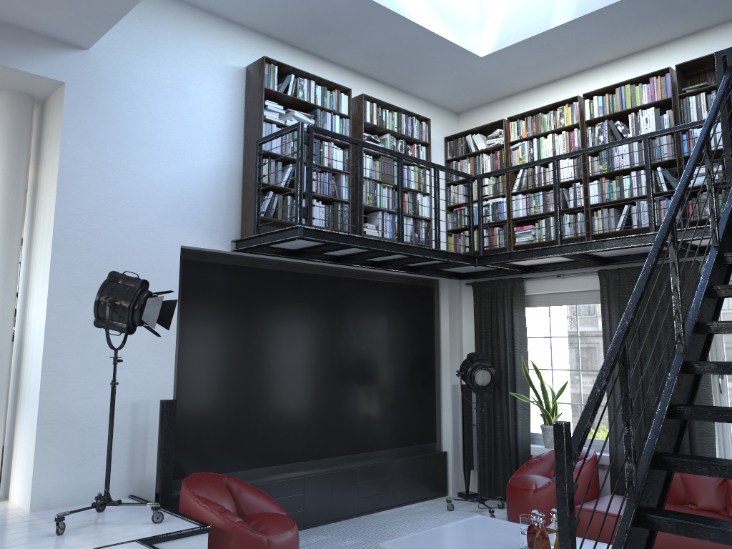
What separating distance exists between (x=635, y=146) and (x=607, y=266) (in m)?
1.19

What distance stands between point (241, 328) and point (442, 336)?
271 centimetres

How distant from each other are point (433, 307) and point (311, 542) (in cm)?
299

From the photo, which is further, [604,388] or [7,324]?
[7,324]

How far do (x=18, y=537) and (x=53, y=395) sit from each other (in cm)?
99

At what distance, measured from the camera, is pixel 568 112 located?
6.49 metres

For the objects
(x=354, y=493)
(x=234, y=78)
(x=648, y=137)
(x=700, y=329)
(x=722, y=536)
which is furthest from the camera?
(x=354, y=493)

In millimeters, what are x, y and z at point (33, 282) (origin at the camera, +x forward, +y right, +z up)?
(4665, -2445, -248)

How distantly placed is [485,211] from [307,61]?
253cm

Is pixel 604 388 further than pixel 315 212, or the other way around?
pixel 315 212

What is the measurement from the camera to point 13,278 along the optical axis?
183 inches

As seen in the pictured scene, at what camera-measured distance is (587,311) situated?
6.54m

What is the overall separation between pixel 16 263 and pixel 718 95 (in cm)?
479

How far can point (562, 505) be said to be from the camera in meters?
1.95

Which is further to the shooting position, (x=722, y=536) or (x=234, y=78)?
(x=234, y=78)

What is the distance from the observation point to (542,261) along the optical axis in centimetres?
654

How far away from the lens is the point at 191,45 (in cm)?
543

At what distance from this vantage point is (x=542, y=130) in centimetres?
671

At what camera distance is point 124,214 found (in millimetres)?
4843

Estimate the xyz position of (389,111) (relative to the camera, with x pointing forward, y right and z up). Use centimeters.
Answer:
(682, 25, 149)

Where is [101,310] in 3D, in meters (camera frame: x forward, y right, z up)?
(4.01, -1.68, -0.39)

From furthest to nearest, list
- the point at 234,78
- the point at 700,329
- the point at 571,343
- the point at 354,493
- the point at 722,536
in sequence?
1. the point at 571,343
2. the point at 354,493
3. the point at 234,78
4. the point at 700,329
5. the point at 722,536

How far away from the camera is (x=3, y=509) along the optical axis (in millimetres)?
4266
